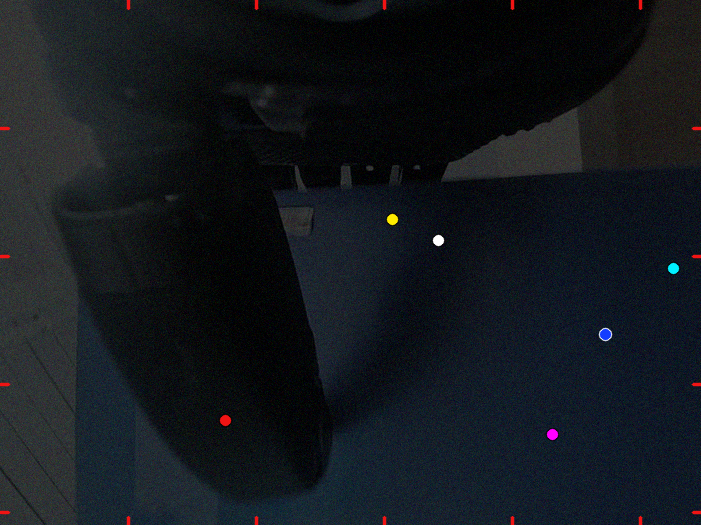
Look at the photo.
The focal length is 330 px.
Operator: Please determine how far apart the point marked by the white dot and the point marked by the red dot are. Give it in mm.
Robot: 87 millimetres.
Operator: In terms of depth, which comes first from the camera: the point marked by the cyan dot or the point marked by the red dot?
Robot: The point marked by the red dot.
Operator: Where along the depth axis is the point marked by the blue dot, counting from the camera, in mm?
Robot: 109 millimetres.
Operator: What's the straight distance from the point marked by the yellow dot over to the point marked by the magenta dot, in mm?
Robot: 90 millimetres.
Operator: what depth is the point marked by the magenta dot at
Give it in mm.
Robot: 109 millimetres.
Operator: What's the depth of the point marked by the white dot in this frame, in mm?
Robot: 120 millimetres.
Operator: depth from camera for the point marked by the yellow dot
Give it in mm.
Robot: 121 millimetres.
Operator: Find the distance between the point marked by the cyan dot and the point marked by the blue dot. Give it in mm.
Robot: 31 millimetres.
